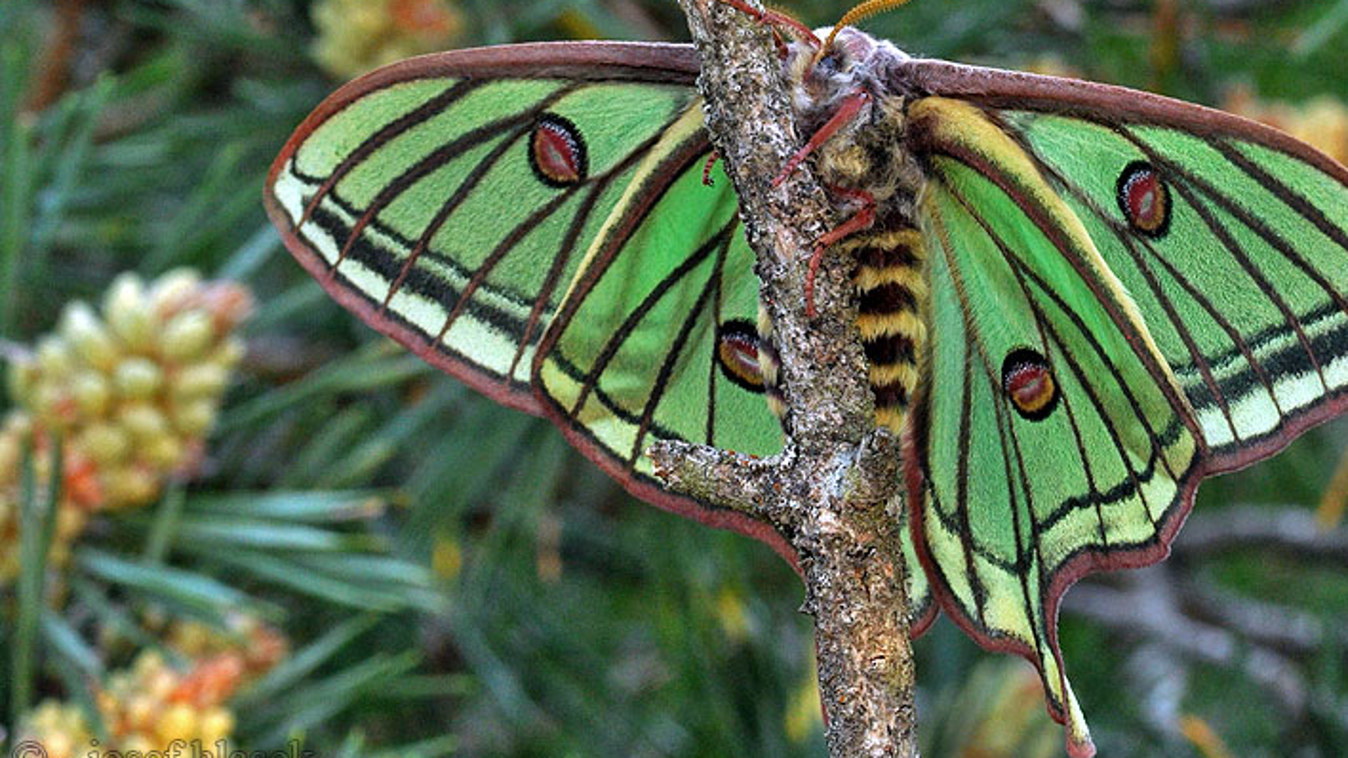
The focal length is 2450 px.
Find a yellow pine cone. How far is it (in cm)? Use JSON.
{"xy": [136, 379], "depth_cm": 20.0}
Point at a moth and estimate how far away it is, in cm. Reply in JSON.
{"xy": [960, 254], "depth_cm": 17.6}
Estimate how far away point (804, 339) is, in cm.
14.4
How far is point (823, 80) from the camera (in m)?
0.16
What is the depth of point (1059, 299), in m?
0.17
